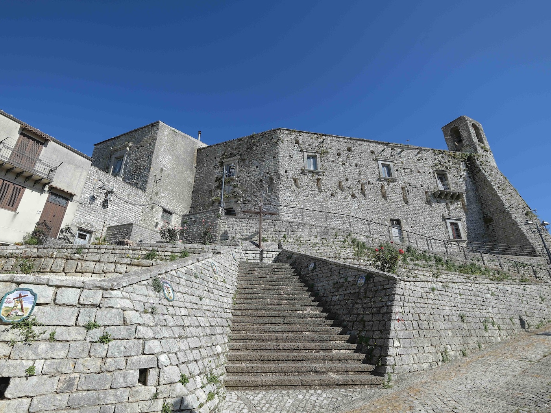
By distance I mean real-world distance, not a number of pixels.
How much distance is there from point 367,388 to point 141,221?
17129 millimetres

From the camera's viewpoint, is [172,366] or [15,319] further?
[172,366]

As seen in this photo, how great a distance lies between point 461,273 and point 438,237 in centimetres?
813

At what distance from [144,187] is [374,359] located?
18.8 metres

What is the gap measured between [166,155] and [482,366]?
72.8ft

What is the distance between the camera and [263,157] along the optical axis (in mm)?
22823

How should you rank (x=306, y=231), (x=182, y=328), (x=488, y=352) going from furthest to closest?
1. (x=306, y=231)
2. (x=488, y=352)
3. (x=182, y=328)

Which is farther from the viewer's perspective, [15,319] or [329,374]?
[329,374]

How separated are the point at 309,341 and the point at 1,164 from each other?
15161 millimetres

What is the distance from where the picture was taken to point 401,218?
22.0m

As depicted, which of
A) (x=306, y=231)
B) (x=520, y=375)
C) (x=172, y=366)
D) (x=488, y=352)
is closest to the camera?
(x=172, y=366)

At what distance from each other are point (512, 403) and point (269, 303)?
5627 millimetres

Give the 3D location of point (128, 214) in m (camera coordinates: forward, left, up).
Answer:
(18.06, 9.34, -0.51)

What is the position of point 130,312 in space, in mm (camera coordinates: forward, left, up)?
(4313, 2200, -1606)

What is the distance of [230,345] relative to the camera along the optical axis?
21.7 ft

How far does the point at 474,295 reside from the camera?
9.86 metres

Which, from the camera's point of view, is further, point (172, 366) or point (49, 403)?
point (172, 366)

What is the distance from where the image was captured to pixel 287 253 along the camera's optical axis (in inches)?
503

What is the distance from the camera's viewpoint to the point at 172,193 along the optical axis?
22053 mm

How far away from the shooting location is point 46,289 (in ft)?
11.8

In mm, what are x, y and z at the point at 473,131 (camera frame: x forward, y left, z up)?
(27144, -18795, 7130)

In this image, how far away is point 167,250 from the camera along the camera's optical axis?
977 cm

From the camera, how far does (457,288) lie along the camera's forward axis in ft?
30.9
